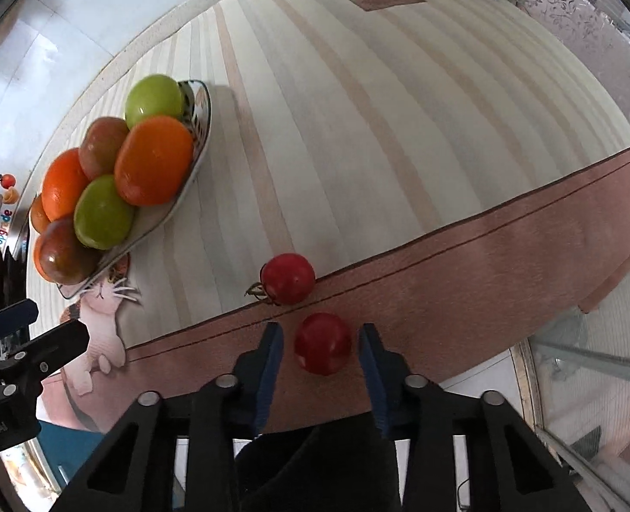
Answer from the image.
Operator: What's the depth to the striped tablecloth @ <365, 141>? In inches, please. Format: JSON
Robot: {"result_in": 5.9}
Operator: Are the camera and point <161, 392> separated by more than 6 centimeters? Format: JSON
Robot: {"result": true}
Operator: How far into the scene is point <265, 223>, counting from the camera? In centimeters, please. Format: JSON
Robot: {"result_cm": 15.7}
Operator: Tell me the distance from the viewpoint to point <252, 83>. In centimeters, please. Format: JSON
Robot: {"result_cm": 18.8}
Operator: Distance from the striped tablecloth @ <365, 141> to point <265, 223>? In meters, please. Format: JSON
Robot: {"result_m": 0.078}
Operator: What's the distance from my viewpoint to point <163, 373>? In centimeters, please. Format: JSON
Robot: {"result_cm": 16.2}
